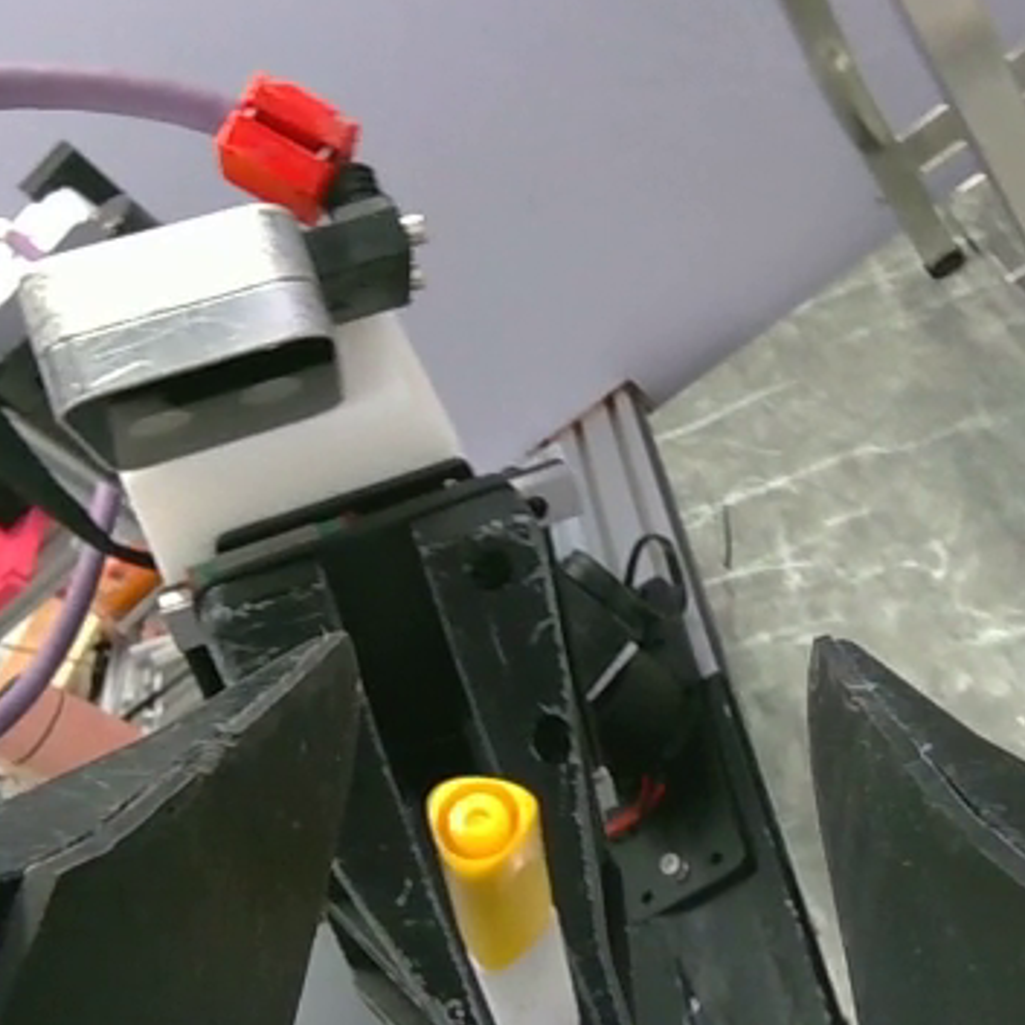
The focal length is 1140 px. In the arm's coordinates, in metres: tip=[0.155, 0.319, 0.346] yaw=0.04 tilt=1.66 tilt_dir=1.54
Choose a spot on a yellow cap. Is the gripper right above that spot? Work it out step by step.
Yellow cap: at (483, 820)
Going straight down, the gripper lands: right of the picture
Gap right in the picture ≈ -0.005 m
Gap up in the picture ≈ -0.026 m
Picture right, in the arm's axes = (cos(yaw), sin(yaw)) = (cos(0.04), sin(0.04)) = (0.999, 0.040)
Picture up, in the arm's axes = (-sin(yaw), cos(yaw)) = (-0.040, 0.999)
Move = gap right · picture right + gap up · picture up = -0.005 · (0.999, 0.040) + (-0.026) · (-0.040, 0.999) = (-0.004, -0.026) m
New position = tip + move = (0.155, 0.319) + (-0.004, -0.026) = (0.151, 0.293) m
Length of the move = √((-0.004)² + (-0.026)²) = 0.026 m
Lined up (within 0.02 m)? 0.026 ≥ 0.02, so no
